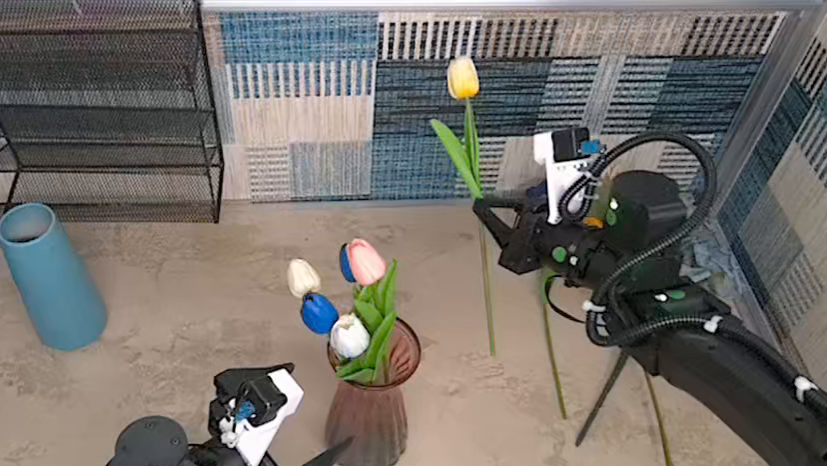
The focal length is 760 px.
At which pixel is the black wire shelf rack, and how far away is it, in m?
(105, 108), 1.132 m
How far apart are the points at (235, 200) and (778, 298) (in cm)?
84.9
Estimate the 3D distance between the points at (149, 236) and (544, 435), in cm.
66.4
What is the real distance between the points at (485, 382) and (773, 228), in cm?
50.9
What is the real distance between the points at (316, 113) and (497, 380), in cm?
47.8
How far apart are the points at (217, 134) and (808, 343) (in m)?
0.889
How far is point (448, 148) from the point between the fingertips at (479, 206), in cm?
8.0
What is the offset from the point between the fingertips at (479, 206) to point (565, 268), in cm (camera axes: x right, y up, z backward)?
6.5, -7.2, 9.9
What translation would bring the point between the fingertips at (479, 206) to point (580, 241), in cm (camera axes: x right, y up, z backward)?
7.6, -4.5, 11.1
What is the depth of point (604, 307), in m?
0.684
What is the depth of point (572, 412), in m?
0.999
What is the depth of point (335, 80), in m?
1.110
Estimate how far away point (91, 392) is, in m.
1.022
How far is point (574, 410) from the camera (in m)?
1.000
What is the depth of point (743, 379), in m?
0.568
